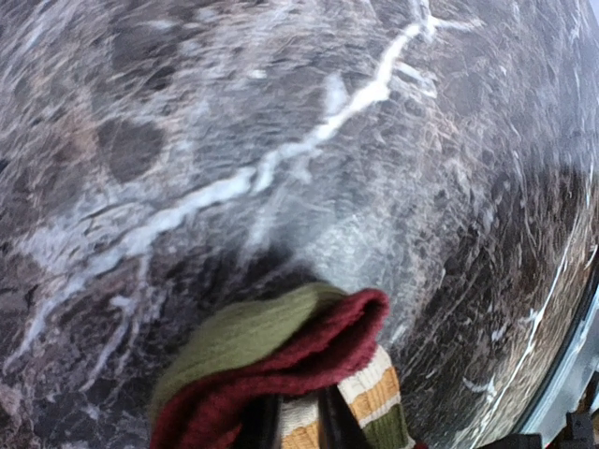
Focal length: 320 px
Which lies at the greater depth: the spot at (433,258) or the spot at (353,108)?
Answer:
the spot at (433,258)
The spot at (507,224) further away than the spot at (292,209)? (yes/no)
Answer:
yes
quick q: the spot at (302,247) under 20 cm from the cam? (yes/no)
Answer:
yes
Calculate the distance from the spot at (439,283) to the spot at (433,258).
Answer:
~1.3 cm
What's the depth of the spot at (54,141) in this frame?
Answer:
~6.1 cm
